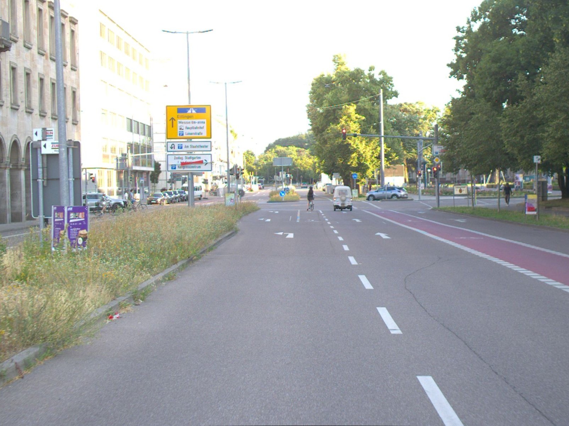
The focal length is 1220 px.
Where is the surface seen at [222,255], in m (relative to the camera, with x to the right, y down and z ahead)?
(-1.45, 0.99, 28.43)

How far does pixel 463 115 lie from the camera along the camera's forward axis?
78.8m

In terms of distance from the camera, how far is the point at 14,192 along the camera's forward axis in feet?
219

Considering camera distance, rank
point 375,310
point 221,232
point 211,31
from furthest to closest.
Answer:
1. point 211,31
2. point 221,232
3. point 375,310

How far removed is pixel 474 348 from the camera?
483 inches

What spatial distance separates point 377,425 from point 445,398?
125 centimetres

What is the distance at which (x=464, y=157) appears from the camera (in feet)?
256

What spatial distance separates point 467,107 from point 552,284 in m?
58.9

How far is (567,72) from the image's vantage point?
47582 millimetres

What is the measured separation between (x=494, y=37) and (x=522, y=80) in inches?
239

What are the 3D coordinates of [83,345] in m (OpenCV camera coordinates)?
(-1.85, 1.22, 11.26)

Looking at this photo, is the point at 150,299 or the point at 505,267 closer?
the point at 150,299

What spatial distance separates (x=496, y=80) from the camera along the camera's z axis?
69923 millimetres

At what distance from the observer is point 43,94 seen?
73.4 metres

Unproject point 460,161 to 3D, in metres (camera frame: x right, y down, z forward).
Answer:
(11.30, -3.29, 78.14)

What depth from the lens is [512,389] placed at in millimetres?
9672

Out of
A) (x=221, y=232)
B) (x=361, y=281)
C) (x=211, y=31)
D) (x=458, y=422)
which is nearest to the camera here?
(x=458, y=422)

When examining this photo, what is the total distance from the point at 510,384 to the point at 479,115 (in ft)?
229

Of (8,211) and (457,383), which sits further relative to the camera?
(8,211)

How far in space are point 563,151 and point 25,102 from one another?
3311cm

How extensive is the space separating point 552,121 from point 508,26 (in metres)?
18.7

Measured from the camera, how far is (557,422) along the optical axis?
8291mm
